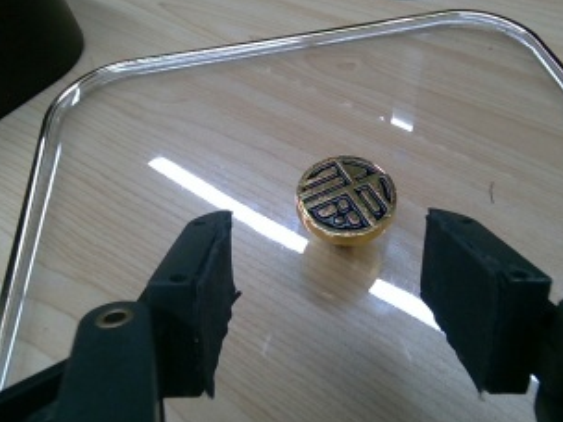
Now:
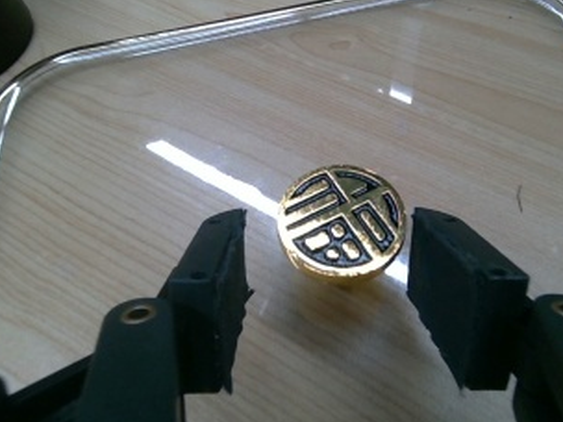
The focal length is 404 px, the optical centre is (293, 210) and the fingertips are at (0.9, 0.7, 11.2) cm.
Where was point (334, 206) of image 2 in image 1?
[341, 186]
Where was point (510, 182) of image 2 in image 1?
[484, 179]
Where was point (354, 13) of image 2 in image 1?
[360, 41]
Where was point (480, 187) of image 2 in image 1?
[460, 183]
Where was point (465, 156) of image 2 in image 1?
[449, 158]
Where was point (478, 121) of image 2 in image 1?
[461, 131]
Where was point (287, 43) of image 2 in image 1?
[302, 63]
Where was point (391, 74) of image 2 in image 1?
[390, 92]
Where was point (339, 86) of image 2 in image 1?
[346, 99]
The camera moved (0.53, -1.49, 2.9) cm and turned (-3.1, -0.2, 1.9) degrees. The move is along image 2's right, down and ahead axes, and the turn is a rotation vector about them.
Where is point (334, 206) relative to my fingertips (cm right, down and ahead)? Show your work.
Match in image 1: (341, 186)
Lens distortion: small
Without the rotation = (341, 186) rotated by (3.1, 0.2, -1.9) degrees = (341, 162)
Parallax in y = 162 - 206 = -44 px
Pixels from centre = 162 - 210 = -48 px
Depth = (focal length × move down - pixels from centre × move ahead) / parallax = (404 × (-1.49) - (-48) × 2.9) / (-44) = (-601.96 - (-139.2)) / (-44) = -462.76 / (-44) = 10.5 cm
Right of the camera = (x - centre x) × depth / focal length = (334 - 293) × 10.5 / 404 = 1.1 cm
Down from the camera = (y - centre y) × depth / focal length = (206 - 210) × 10.5 / 404 = -0.1 cm
Offset = (right, down, depth) - fingertips = (1.1, -0.1, 10.5) - (0.9, 0.7, 11.2) = (0.2, -0.8, -0.7) cm
If I closed now, would that point be between the fingertips? yes
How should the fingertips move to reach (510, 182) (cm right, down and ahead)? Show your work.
Match in image 1: (484, 179)
Lens distortion: small
Without the rotation = (484, 179) rotated by (3.1, 0.2, -1.9) degrees = (485, 150)
Parallax in y = 150 - 182 = -32 px
Pixels from centre = 150 - 210 = -60 px
Depth = (focal length × move down - pixels from centre × move ahead) / parallax = (404 × (-1.49) - (-60) × 2.9) / (-32) = (-601.96 - (-174)) / (-32) = -427.96 / (-32) = 13.4 cm
Right of the camera = (x - centre x) × depth / focal length = (510 - 293) × 13.4 / 404 = 7.2 cm
Down from the camera = (y - centre y) × depth / focal length = (182 - 210) × 13.4 / 404 = -0.9 cm
Offset = (right, down, depth) - fingertips = (7.2, -0.9, 13.4) - (0.9, 0.7, 11.2) = (6.3, -1.6, 2.2) cm
If I closed now, would that point be between the fingertips? no
